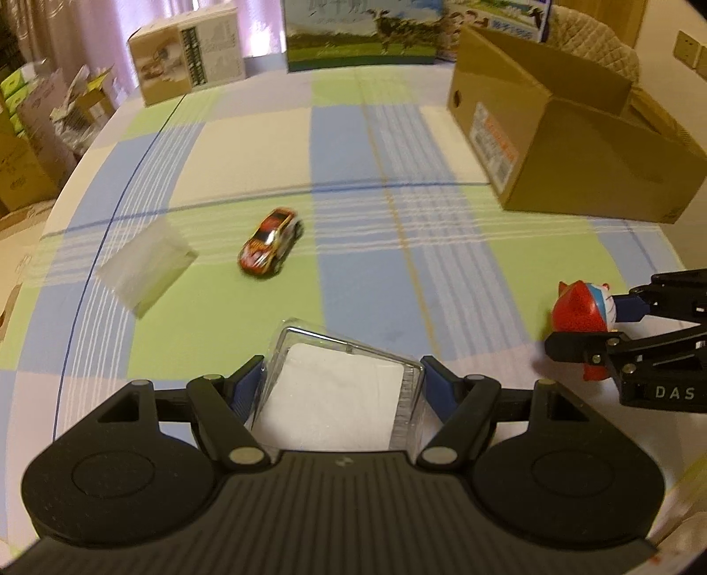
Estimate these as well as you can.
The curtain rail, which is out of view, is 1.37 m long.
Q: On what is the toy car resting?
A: On the checked table surface.
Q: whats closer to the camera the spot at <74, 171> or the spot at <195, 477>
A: the spot at <195, 477>
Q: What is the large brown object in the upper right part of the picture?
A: It is an open cardboard box.
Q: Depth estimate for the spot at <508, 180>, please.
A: approximately 27 centimeters
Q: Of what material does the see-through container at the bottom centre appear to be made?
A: It appears to be made of clear plastic.
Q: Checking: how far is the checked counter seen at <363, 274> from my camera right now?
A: approximately 25 centimeters
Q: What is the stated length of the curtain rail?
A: The stated length of the curtain rail is 1.37 m.
